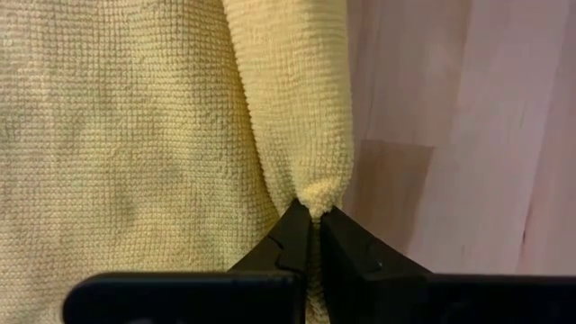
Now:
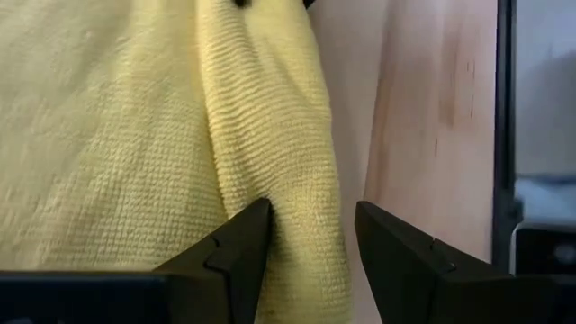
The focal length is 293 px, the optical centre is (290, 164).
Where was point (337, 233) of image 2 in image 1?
moved
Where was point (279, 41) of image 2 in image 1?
out of view
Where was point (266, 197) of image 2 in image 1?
moved
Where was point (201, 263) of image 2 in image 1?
on the gripper
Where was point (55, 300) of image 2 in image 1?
on the gripper
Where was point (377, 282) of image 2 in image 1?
on the gripper
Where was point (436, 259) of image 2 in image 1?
on the gripper
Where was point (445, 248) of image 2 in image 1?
on the gripper
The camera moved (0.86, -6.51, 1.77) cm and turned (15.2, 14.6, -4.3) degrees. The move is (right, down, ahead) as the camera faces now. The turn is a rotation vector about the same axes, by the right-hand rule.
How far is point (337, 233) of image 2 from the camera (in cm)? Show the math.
In image 1: it moved, so can't triangulate
Depth by eye ≈ 9.6 cm
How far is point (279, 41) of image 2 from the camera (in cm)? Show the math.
In image 1: out of view, so can't triangulate
Depth by eye ≈ 10.9 cm
